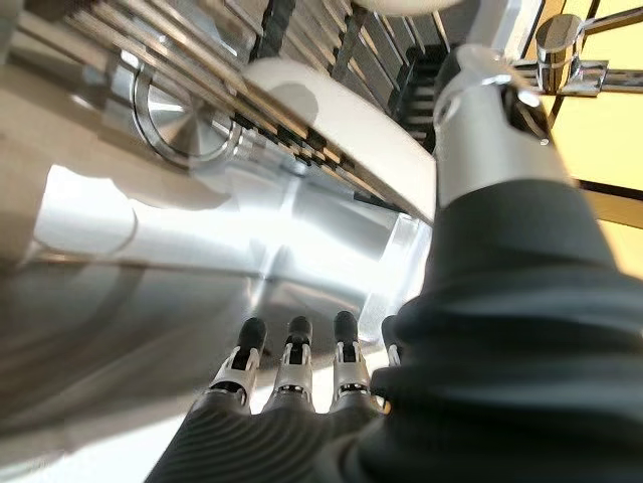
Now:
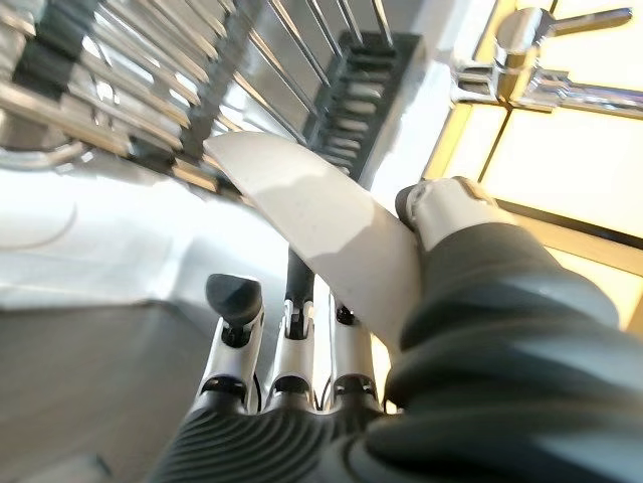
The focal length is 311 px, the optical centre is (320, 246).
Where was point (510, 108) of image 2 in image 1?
[559, 96]
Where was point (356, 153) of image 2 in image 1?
[422, 140]
